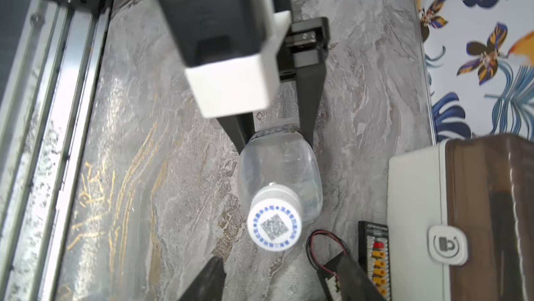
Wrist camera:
The forward distance from the fingertips along the gripper's pointing direction to the whitish cap seen at <274, 225> is 0.8 inches.
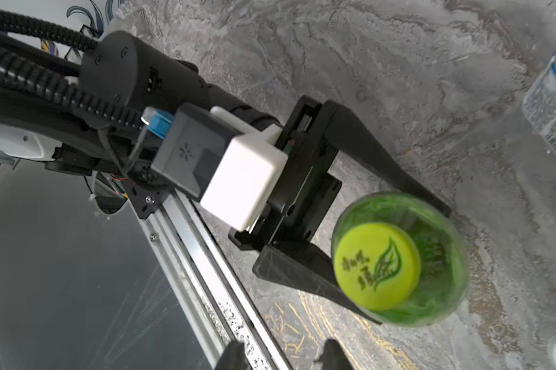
The forward distance from the fingertips along the gripper's pointing direction to the yellow-green cap seen at <377, 266> is 1.0 inches.
